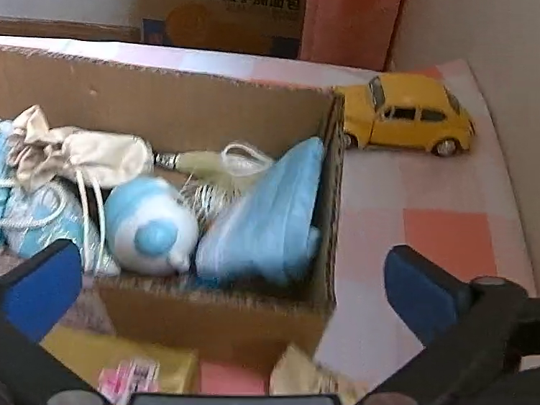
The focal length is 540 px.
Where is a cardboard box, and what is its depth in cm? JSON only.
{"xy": [179, 111], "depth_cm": 30.6}
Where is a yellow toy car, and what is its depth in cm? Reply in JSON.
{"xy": [406, 111], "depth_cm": 33.5}
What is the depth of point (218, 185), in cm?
29.5
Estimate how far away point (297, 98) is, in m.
0.29
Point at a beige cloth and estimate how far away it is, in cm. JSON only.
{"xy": [103, 160], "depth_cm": 27.0}
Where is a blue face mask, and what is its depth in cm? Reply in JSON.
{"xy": [267, 234], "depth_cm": 23.5}
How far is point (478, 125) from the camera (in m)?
0.38
